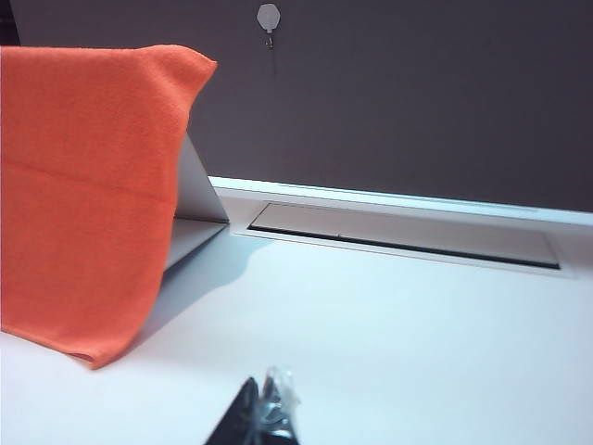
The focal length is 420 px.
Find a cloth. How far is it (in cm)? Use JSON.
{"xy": [83, 185], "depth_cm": 35.6}
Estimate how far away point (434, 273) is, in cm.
45.5
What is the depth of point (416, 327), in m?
0.374
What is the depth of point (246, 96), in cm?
60.6
